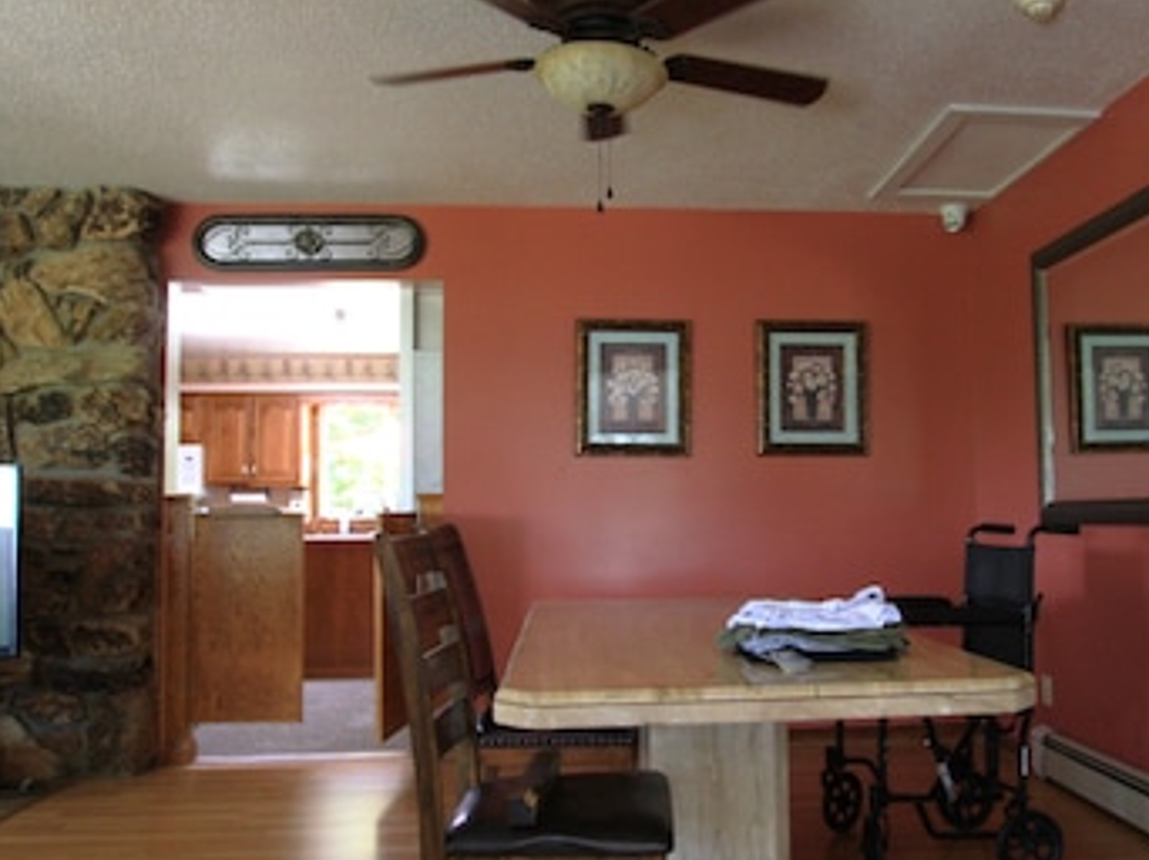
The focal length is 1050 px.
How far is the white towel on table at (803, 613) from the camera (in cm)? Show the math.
Opposite edges: (726, 624), (896, 606)
Real span ~ 32.8 cm
Span in the image = sqrt((896 - 726)**2 + (624 - 606)**2) = 171 px
Distance = focal length * real span / span in the image = 1050 * 32.8 / 171 = 201.4 cm
